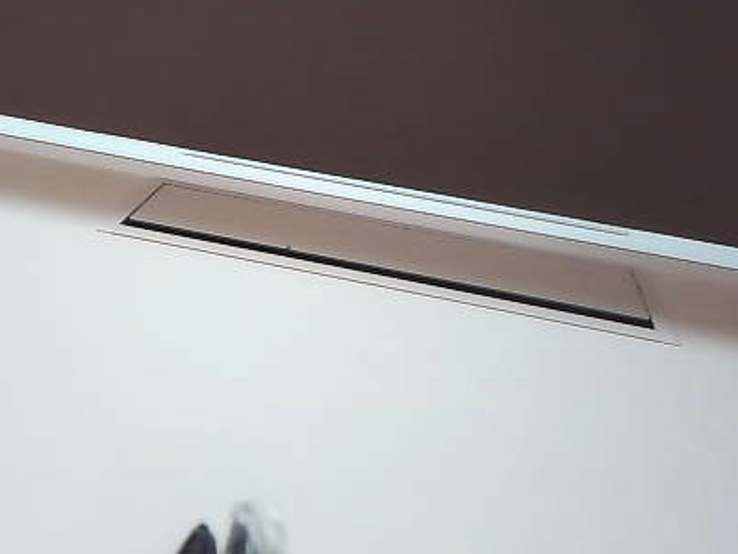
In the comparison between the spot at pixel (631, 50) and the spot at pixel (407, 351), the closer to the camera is the spot at pixel (407, 351).
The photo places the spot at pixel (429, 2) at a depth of 0.618 m.
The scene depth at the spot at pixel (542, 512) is 0.392 m.
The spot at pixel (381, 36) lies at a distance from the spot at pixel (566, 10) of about 0.135 m.
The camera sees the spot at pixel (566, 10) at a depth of 0.611 m.
